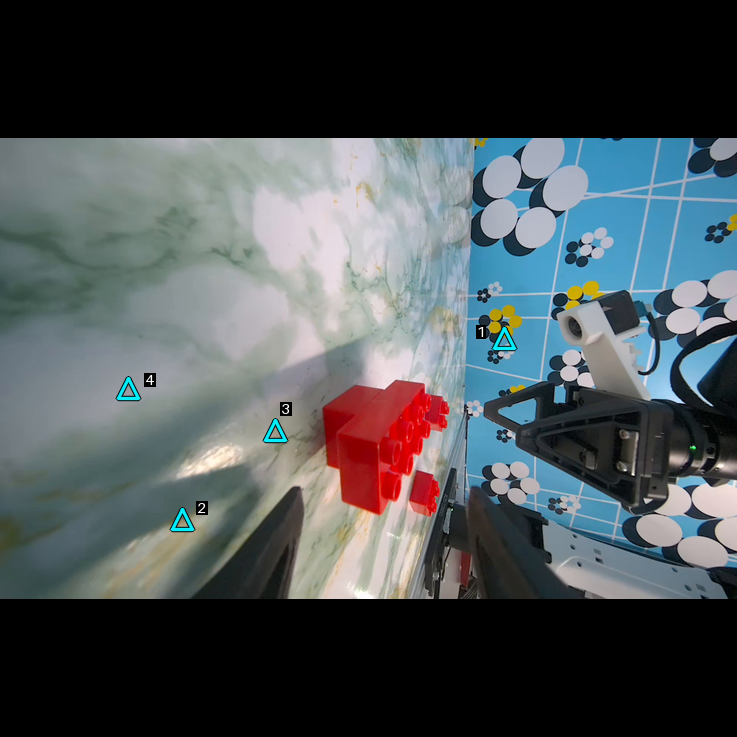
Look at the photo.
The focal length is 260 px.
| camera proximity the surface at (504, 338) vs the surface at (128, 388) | the surface at (128, 388) |
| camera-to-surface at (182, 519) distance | 7.3 cm |
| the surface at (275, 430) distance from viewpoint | 10.1 cm |
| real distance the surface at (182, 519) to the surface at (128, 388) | 3.8 cm |
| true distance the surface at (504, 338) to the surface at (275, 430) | 64.7 cm |
